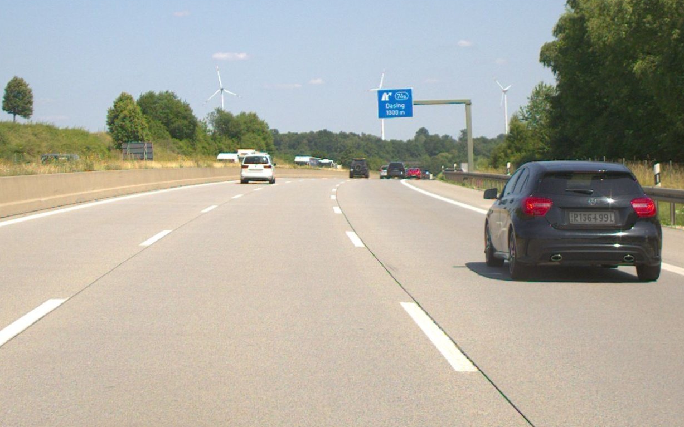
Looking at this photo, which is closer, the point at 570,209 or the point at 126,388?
the point at 126,388

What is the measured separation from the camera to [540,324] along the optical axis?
17007mm

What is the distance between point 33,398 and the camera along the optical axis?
11.6m

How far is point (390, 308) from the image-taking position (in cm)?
1854

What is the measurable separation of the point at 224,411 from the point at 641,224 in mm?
10717

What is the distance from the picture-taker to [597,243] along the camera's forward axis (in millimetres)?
20908

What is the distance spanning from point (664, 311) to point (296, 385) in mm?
6976

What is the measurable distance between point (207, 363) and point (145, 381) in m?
1.21

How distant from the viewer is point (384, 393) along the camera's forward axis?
12.1 meters

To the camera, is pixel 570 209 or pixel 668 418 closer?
pixel 668 418

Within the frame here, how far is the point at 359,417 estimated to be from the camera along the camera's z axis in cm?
1096

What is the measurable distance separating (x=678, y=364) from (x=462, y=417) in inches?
138

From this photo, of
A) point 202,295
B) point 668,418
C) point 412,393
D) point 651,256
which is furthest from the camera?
point 651,256

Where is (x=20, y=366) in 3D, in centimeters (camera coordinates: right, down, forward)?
(-225, 106, 1336)

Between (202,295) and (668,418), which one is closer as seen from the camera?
(668,418)

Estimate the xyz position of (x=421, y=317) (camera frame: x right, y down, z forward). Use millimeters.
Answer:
(720, 945, 17482)

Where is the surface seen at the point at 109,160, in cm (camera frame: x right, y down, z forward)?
(-773, -175, 6337)

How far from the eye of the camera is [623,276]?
23.7 meters

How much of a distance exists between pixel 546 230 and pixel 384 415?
10890 mm

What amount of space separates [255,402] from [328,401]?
44cm

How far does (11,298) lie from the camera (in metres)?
19.0

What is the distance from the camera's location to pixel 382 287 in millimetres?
21347

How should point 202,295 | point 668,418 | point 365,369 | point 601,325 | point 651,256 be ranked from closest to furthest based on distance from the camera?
1. point 668,418
2. point 365,369
3. point 601,325
4. point 202,295
5. point 651,256
